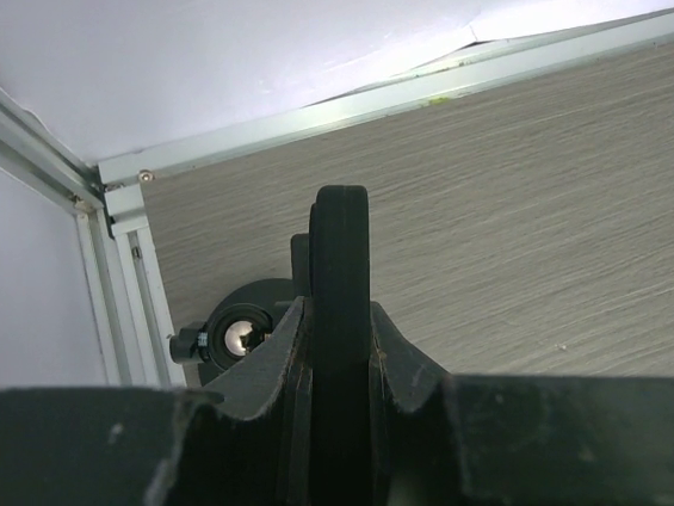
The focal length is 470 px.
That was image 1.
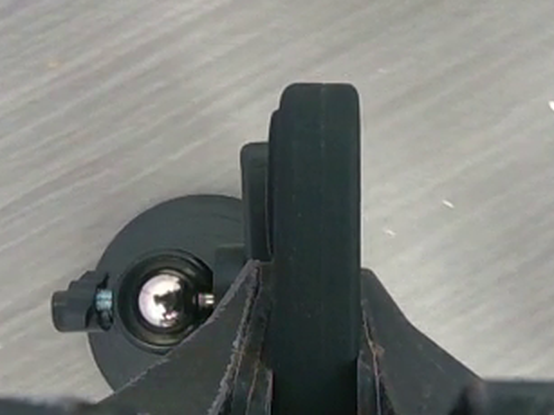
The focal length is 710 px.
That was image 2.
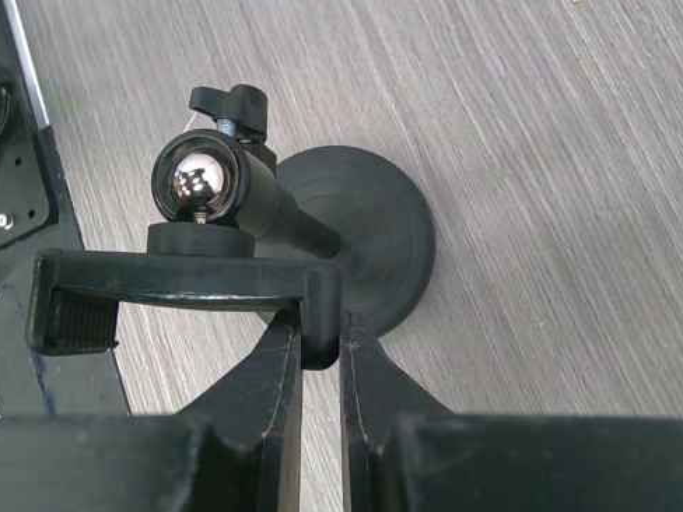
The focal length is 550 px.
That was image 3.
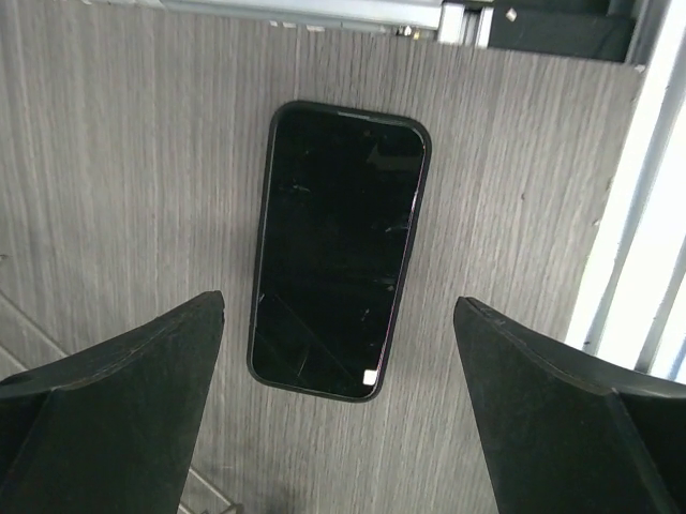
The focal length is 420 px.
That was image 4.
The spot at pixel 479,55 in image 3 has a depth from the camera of 30 cm.
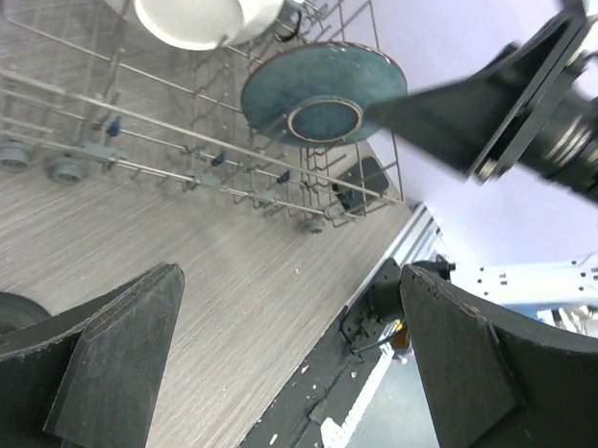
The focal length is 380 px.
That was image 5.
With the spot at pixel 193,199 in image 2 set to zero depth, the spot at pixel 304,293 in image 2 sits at -25 cm.
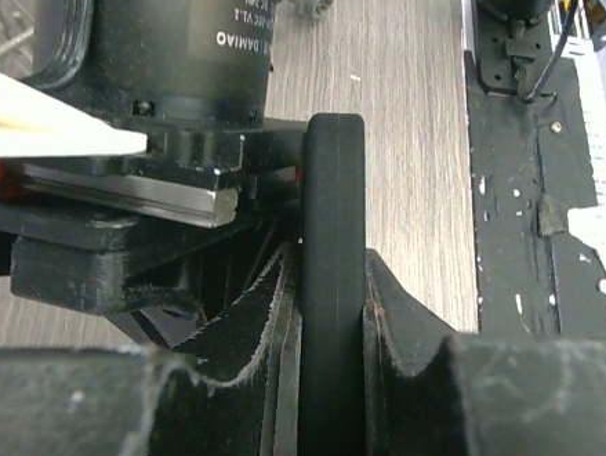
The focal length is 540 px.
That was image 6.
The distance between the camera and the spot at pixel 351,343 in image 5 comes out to 58 cm.
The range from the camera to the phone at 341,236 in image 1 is 11 cm.
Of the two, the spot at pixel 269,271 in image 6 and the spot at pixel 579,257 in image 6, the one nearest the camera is the spot at pixel 269,271 in image 6.
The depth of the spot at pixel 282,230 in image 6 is 16 cm.
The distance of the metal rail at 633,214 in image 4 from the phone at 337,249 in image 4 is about 14 cm.
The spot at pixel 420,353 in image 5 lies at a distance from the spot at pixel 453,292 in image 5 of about 3 cm.
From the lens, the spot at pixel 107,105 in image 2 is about 37 cm away.
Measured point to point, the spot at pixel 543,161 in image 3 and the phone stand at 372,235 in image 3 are 10 cm apart.
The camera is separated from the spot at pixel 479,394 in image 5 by 9 cm.
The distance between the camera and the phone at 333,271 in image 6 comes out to 10 cm.
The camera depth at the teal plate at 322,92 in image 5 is 43 cm.
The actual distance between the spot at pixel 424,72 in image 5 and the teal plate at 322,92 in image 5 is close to 37 cm.
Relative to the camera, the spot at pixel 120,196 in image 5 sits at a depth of 43 cm.
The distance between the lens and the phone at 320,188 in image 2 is 11 cm.
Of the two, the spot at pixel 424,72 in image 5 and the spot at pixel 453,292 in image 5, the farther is the spot at pixel 424,72 in image 5.
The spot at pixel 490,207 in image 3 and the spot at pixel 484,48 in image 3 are 9 cm apart.
